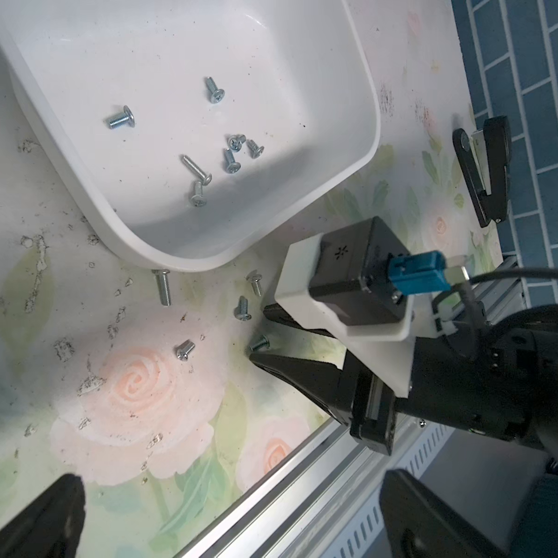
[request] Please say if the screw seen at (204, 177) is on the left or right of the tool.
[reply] left
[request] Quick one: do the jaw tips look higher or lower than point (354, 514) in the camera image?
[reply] higher
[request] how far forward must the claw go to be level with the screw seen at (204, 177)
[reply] around 17.8 cm
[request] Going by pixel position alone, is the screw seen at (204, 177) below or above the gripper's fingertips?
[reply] above
